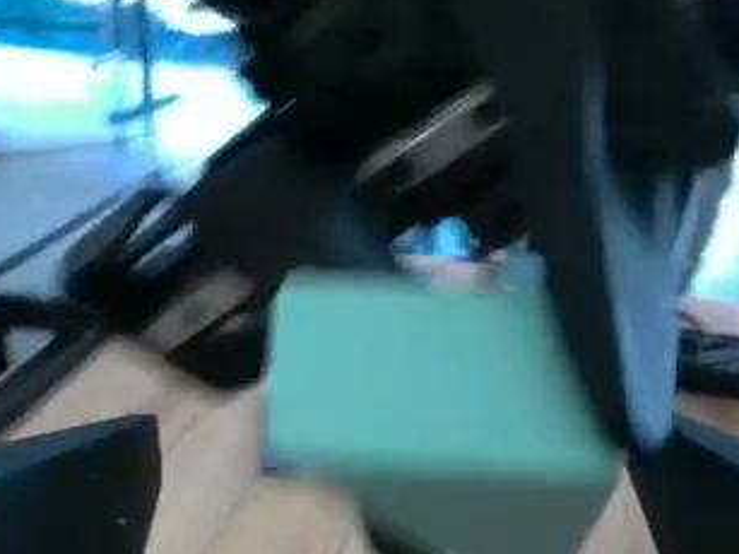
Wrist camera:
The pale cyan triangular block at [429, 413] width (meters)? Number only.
0.036
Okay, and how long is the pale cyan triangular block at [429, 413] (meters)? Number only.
0.051
